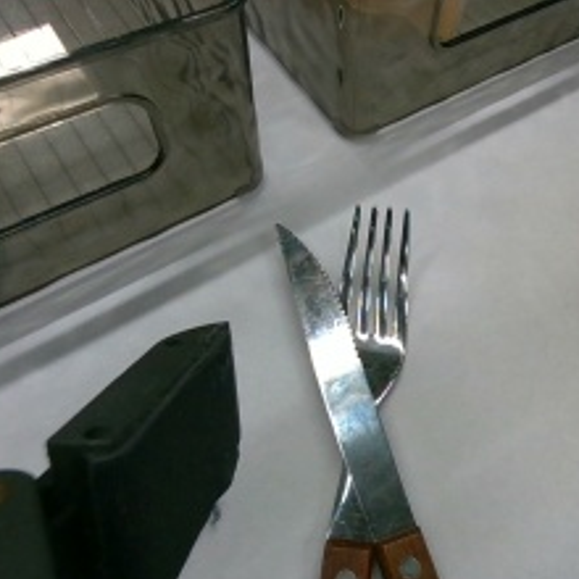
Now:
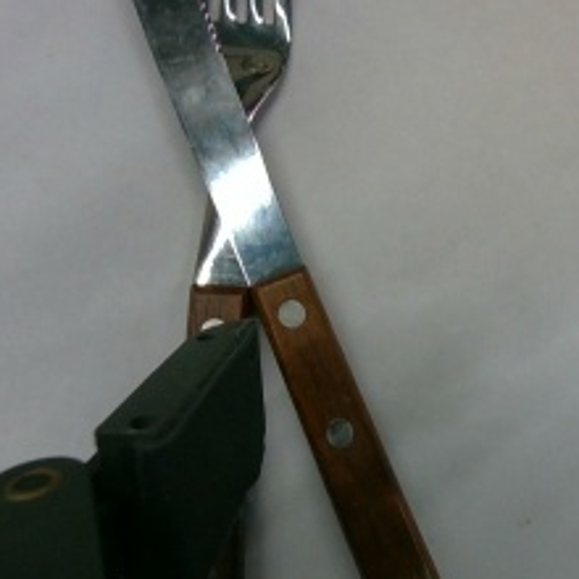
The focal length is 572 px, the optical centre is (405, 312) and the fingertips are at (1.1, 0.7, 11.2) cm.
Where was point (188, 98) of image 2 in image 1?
[333, 389]
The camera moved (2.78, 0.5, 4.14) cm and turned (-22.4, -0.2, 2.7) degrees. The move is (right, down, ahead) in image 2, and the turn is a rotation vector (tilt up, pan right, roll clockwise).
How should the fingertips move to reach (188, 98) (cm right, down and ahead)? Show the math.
Match in image 1: (333, 389)
Lens distortion: small
Corrected for the turn = (333, 389) rotated by (22.4, 0.2, -2.7) degrees = (332, 165)
Disparity in x = 332 - 188 = 144 px
Pixels from centre = 332 - 405 = -73 px
Depth = (focal length * move right - pixels from centre * move ahead) / disparity = (572 * 2.78 - (-73) * 4.14) / 144 = (1590.16 - (-302.22)) / 144 = 1892.38 / 144 = 13.1 cm
Right of the camera = (x - centre x) * depth / focal length = (188 - 405) * 13.1 / 572 = -5.0 cm
Down from the camera = (y - centre y) * depth / focal length = (98 - 312) * 13.1 / 572 = -4.9 cm
From the fingertips = (right, down, depth) - fingertips = (-5.0, -4.9, 13.1) - (1.1, 0.7, 11.2) = (-6.1, -5.6, 1.9) cm
Between the fingers? no
